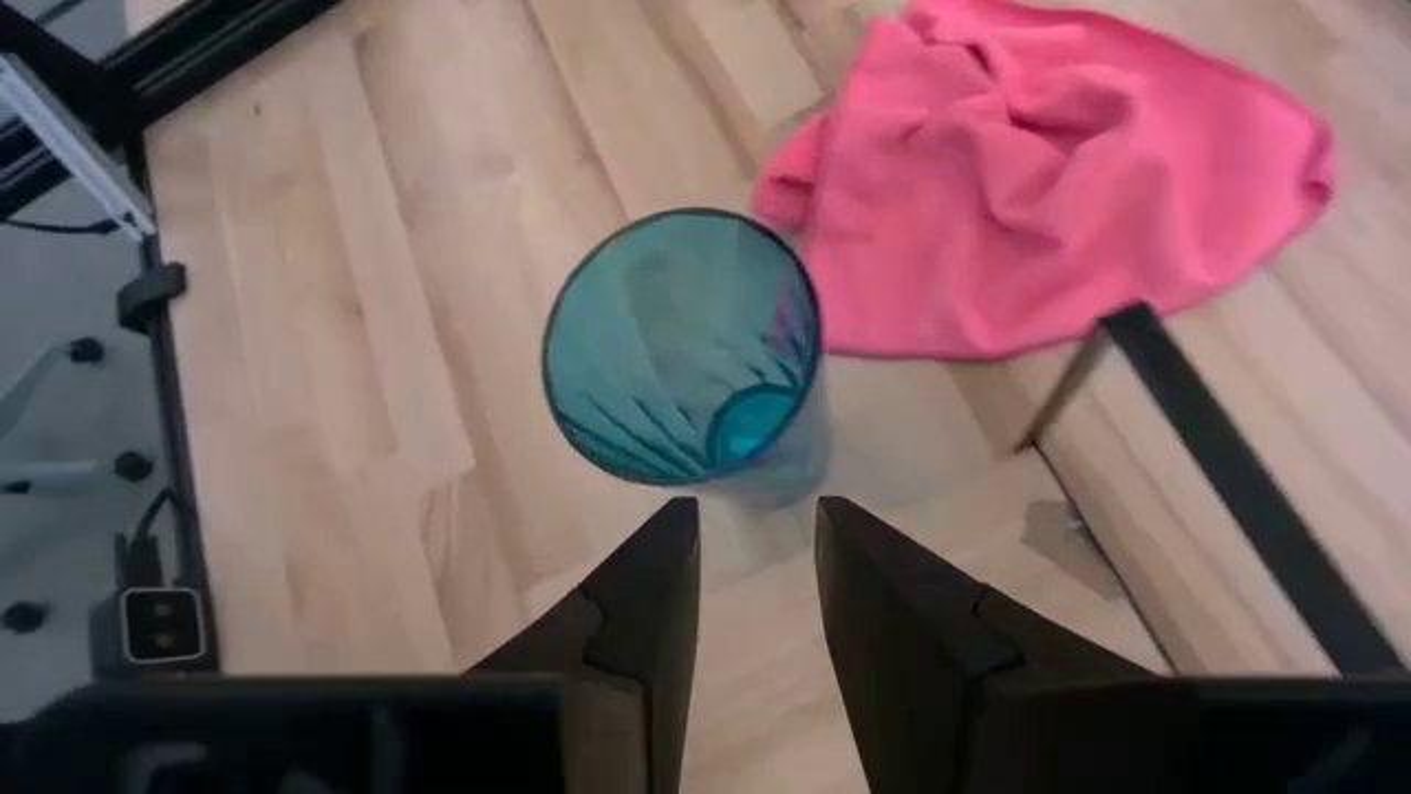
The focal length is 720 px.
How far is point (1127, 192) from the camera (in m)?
0.319
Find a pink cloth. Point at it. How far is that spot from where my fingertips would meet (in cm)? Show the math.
Where the fingertips would meet: pixel (769, 525), depth: about 10.9 cm
Pink cloth: pixel (1050, 173), depth: about 33.7 cm
Forward = object depth - fingertip depth = 33.7 - 10.9 = 22.8 cm
Right of the fingertips: about 15.6 cm
Down from the fingertips: about -12.8 cm
Straight-line distance = sqrt(forward^2 + right^2 + down^2) = sqrt(22.8^2 + 15.6^2 + (-12.8)^2) = 30.4 cm
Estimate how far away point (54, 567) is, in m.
1.551
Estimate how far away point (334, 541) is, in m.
0.424
